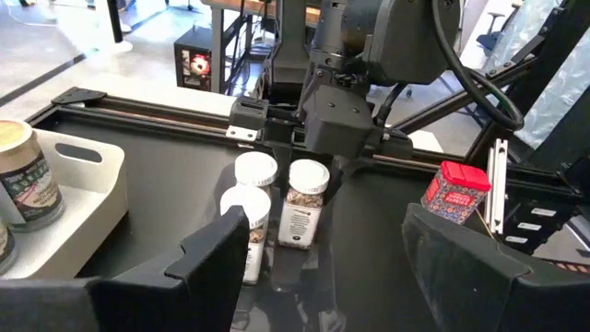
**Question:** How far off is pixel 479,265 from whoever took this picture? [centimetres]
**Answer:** Approximately 6.7 cm.

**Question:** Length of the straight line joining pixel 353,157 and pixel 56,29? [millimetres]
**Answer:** Approximately 3694 mm.

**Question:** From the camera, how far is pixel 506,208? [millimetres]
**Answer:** Roughly 565 mm from the viewpoint.

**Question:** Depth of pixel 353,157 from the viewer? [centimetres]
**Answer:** I'd say 24.3 cm.

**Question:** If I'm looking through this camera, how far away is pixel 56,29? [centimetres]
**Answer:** The camera is 279.8 cm from pixel 56,29.

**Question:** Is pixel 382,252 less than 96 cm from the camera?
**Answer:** Yes

